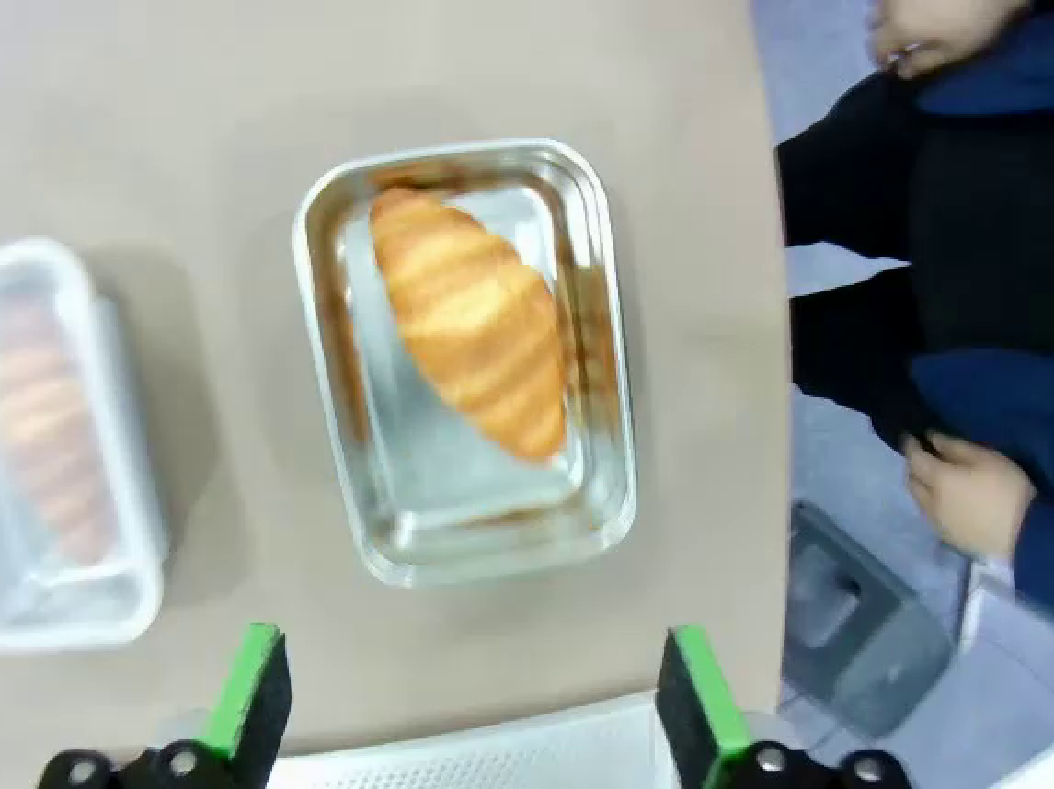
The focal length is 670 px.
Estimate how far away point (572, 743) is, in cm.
39.0
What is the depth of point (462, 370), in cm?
28.3
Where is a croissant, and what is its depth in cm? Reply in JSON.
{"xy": [471, 322], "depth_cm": 27.2}
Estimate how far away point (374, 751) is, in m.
0.372
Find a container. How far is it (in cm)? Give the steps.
Pixel: (490, 554)
Opposite edges: (439, 148), (500, 576)
Size in pixels = sqrt((500 - 439)**2 + (576 - 148)**2) = 432 px
Physical size ~ 18.7 cm
Depth = focal length * physical size / size in pixels = 670 * 18.7 / 432 = 29.0 cm
